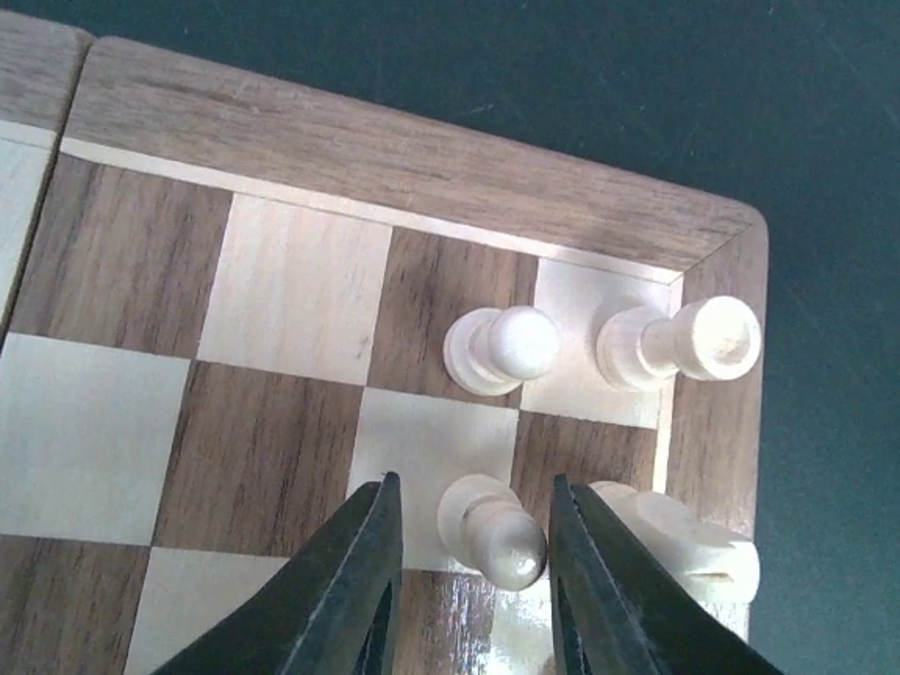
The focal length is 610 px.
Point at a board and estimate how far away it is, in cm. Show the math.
Pixel: (261, 252)
Opposite edges: (2, 353), (759, 387)
Apparent size = sqrt((759 - 2)**2 + (387 - 353)**2) = 758 px
Physical size ~ 14.2 cm
Depth = focal length * physical size / apparent size = 610 * 14.2 / 758 = 11.4 cm
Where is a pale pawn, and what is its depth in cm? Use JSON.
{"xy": [488, 530], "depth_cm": 9.4}
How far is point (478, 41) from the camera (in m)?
0.155
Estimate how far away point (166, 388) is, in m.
0.102
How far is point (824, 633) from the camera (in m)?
0.154
